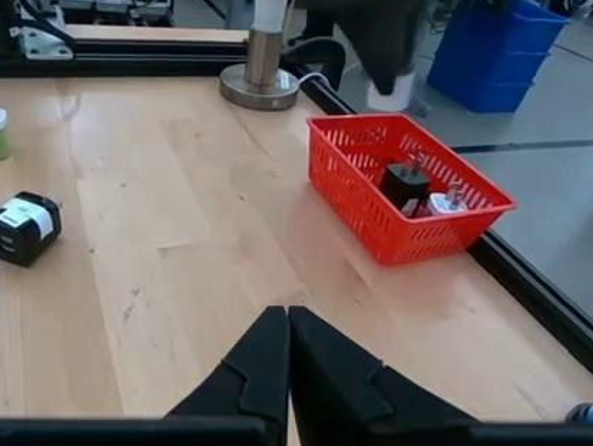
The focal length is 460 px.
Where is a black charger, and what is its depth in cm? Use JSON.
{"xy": [23, 227], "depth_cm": 29.1}
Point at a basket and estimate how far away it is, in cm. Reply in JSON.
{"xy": [360, 142], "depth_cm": 44.4}
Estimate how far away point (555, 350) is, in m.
0.320
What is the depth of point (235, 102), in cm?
54.0
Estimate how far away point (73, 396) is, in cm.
24.5
